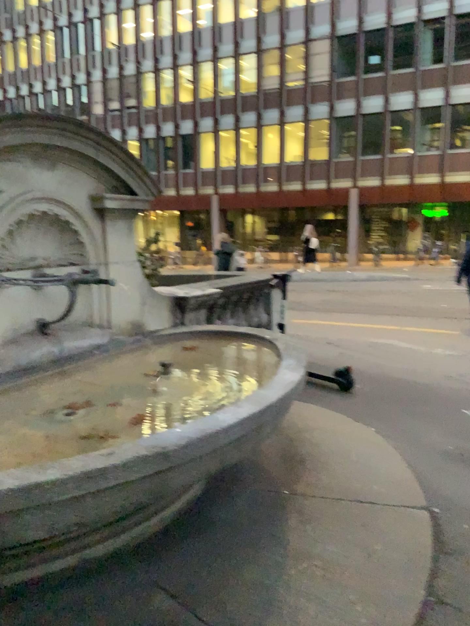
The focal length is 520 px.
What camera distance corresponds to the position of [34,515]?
6.27 ft

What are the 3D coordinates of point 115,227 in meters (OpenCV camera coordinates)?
(-0.83, -0.55, 3.62)

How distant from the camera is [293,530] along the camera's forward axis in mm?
2729

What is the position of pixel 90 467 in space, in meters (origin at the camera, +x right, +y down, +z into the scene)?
(-0.50, 0.56, 1.82)

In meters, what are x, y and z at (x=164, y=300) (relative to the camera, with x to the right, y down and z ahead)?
(-0.56, -0.04, 4.21)

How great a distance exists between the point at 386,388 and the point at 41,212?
3.48 meters

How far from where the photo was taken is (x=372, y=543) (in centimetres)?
262

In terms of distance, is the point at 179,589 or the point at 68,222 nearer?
the point at 179,589

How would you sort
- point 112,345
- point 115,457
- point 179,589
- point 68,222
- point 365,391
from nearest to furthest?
point 115,457
point 179,589
point 68,222
point 112,345
point 365,391

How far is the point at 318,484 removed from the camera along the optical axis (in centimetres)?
320

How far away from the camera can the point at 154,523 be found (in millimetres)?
2613

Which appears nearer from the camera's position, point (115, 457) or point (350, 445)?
point (115, 457)

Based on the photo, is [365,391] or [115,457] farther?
[365,391]

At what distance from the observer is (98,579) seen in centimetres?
236

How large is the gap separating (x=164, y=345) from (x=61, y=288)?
1.08 m

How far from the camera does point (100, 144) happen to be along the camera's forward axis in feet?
10.8

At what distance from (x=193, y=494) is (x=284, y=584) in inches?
32.5

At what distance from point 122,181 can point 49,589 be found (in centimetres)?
246

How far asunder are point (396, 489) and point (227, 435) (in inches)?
56.0

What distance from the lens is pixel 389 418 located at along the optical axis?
4.28 meters

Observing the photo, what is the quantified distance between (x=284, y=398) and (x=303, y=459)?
3.71ft

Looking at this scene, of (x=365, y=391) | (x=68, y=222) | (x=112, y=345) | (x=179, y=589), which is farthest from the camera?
(x=365, y=391)

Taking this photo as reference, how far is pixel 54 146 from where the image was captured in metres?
3.08
